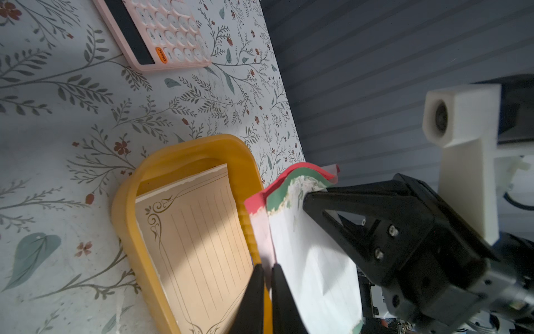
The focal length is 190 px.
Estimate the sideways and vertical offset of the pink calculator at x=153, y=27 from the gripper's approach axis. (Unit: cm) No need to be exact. left by 13 centimeters and up by 13 centimeters
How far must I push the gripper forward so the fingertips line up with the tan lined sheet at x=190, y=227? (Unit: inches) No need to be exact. 4 inches
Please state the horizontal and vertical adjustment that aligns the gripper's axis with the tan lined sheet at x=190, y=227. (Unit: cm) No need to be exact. left by 9 centimeters and down by 7 centimeters
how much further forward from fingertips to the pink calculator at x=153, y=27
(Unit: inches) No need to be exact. 8 inches
